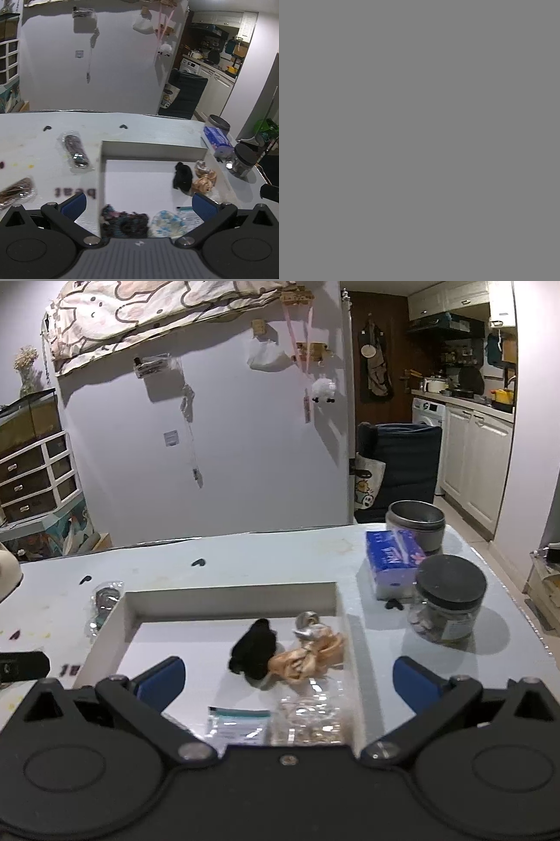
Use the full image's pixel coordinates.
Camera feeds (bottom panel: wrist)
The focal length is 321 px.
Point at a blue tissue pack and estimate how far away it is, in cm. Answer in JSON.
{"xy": [392, 556], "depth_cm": 44.8}
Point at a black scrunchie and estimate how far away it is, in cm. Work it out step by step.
Position in the image: (255, 652)
Endpoints: (242, 674), (270, 622)
Size in the image = √((270 − 242)² + (674 − 622)²) = 59 px
True size ≈ 7.2 cm
Distance = focal length × true size ÷ size in the image = 321 × 7.2 ÷ 59 = 39.2 cm
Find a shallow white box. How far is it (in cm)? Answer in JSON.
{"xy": [232, 598], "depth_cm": 44.3}
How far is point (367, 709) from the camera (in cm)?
32.2
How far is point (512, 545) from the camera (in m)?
1.579
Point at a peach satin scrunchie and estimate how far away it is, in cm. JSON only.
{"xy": [307, 661], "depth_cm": 34.9}
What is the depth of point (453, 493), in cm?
228.7
